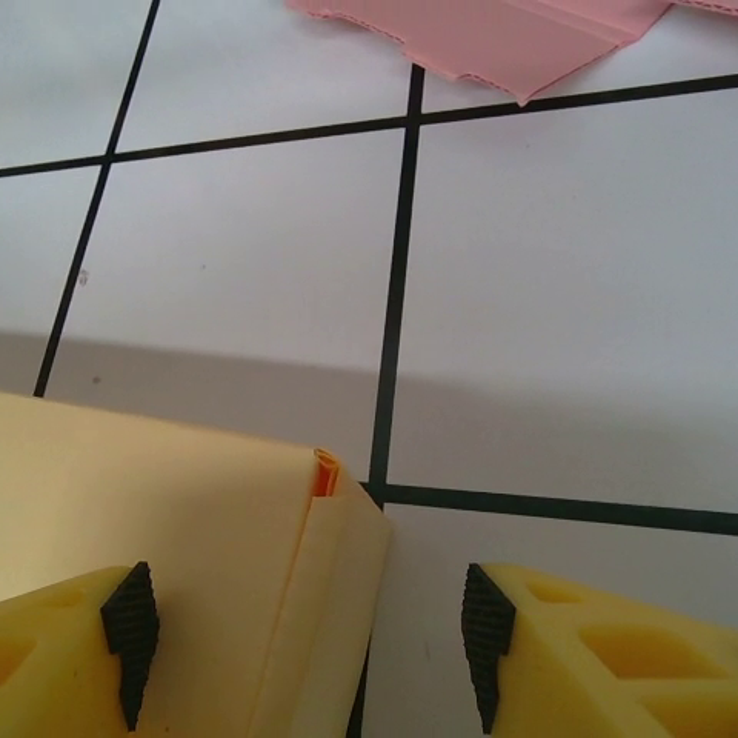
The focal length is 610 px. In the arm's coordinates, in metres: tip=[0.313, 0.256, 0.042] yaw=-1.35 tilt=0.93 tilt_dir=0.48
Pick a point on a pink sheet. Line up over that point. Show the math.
Pink sheet: pixel (518, 46)
Where the gripper would land: (308, 599)
Error right in the image ~ 0.052 m
Error up in the image ~ 0.134 m
Image right, in the arm's axes = (cos(yaw), sin(yaw)) = (cos(-1.35), sin(-1.35)) = (0.219, -0.976)
Image up, in the arm's axes = (-sin(yaw), cos(yaw)) = (0.976, 0.219)
Move = error right * image right + error up * image up = 0.052 * (0.219, -0.976) + 0.134 * (0.976, 0.219) = (0.142, -0.021) m
Target = tip + move = (0.313, 0.256) + (0.142, -0.021) = (0.455, 0.235) m
Distance to move = sqrt(0.142**2 + (-0.021)**2) = 0.144 m
Lined up already (within 0.02 m)? 0.144 >= 0.02, so no
